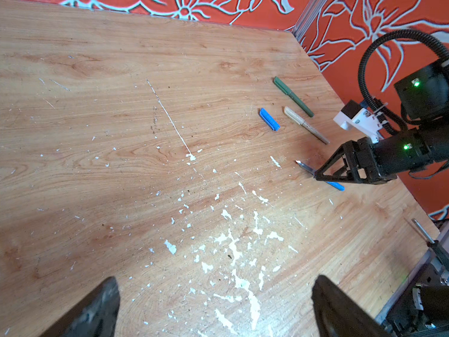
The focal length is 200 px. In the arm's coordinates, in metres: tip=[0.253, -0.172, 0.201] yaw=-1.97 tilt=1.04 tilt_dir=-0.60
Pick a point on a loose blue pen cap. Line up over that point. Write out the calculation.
Loose blue pen cap: pixel (269, 119)
Spot straight below the gripper: (162, 295)
Error right in the picture ≈ 0.189 m
Error up in the picture ≈ 0.318 m
Picture right, in the arm's axes = (cos(yaw), sin(yaw)) = (cos(-1.97), sin(-1.97)) = (-0.389, -0.921)
Picture up, in the arm's axes = (-sin(yaw), cos(yaw)) = (0.921, -0.389)
Move = error right × picture right + error up × picture up = 0.189 × (-0.389, -0.921) + 0.318 × (0.921, -0.389) = (0.219, -0.298) m
Target = tip + move = (0.253, -0.172) + (0.219, -0.298) = (0.472, -0.470) m
Distance to move = √(0.219² + (-0.298)²) = 0.370 m
Lined up already (within 0.02 m)? 0.370 ≥ 0.02, so no
